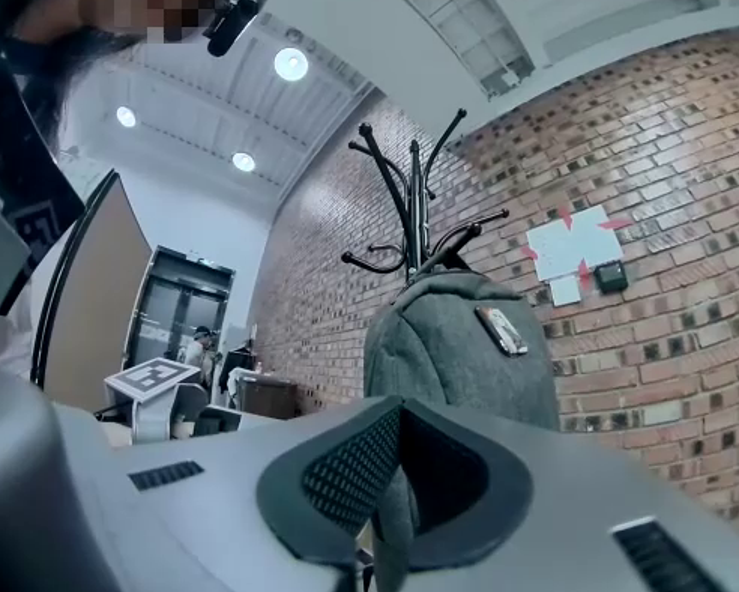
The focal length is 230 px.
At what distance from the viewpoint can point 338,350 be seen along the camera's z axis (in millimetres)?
1593

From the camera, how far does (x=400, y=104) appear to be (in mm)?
1027

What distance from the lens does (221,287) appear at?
4427 millimetres

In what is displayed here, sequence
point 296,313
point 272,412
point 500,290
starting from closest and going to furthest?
point 500,290 < point 272,412 < point 296,313

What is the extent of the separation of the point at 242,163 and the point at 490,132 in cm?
566.6

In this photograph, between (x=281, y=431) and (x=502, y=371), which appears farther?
(x=502, y=371)

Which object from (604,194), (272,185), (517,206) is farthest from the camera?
(272,185)

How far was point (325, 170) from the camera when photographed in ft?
10.350

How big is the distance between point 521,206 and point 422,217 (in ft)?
2.155

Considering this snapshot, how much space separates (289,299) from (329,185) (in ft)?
4.987

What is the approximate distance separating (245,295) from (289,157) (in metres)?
3.236

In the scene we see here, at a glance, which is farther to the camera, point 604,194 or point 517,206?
point 517,206

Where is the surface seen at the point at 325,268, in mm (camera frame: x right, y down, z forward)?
(-417, -257, 2118)

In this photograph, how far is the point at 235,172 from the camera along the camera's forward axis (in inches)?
185.76

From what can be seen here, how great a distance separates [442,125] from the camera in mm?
1102

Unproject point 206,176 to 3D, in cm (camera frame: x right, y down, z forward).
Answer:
(-380.1, -263.6, 433.0)

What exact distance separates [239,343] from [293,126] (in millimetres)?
4383

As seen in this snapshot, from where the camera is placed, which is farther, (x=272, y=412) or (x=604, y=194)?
(x=272, y=412)

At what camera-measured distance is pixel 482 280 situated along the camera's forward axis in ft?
0.958

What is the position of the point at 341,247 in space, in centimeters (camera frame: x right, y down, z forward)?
(-24.8, -42.4, 196.3)

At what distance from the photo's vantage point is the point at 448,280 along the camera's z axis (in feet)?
0.787

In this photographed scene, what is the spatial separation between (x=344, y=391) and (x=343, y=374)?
0.360 ft

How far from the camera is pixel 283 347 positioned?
2.534m
